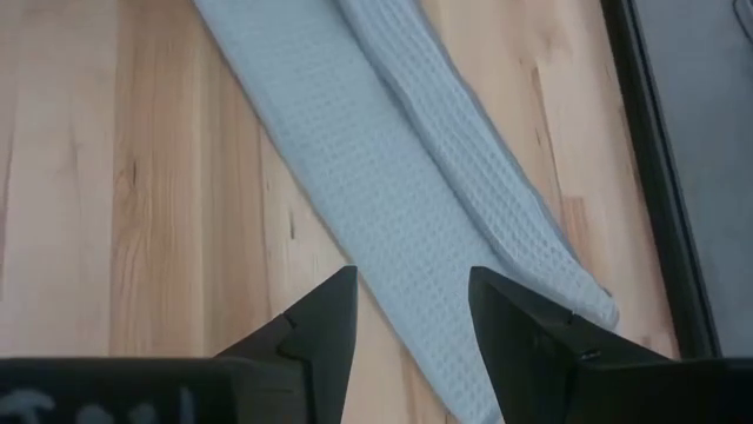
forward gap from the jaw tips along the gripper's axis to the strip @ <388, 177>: 154 mm
